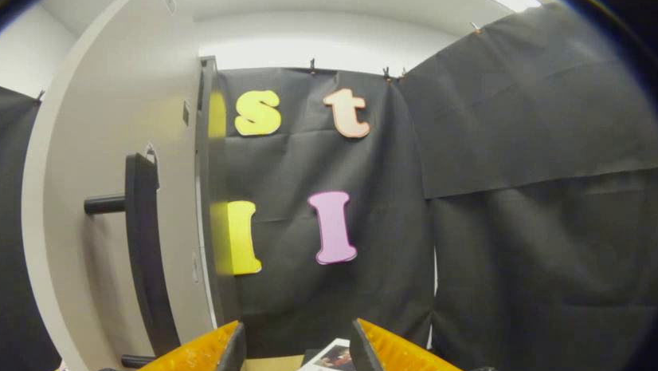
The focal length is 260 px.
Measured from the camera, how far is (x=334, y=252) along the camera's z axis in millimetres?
856

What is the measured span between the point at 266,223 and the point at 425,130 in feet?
2.434

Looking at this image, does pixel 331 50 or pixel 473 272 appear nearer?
pixel 473 272

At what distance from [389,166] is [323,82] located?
1.633 ft

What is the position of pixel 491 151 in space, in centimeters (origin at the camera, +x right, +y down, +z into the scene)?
(53.1, -14.9, 71.3)

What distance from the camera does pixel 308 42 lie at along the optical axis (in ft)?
3.505

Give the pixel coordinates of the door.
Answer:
[103,172]

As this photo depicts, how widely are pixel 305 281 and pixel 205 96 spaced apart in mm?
726

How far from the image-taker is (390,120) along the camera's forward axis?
1.035 metres

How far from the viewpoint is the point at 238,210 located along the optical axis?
840 millimetres

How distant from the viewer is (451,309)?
83.1 centimetres

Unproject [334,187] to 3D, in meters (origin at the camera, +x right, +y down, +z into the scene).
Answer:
(0.019, 0.009, 0.925)

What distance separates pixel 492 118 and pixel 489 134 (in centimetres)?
6.3

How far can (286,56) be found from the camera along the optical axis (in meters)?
1.039

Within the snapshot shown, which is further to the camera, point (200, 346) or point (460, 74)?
point (460, 74)

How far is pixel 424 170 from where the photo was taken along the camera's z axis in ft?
3.226

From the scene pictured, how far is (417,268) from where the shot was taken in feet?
3.031
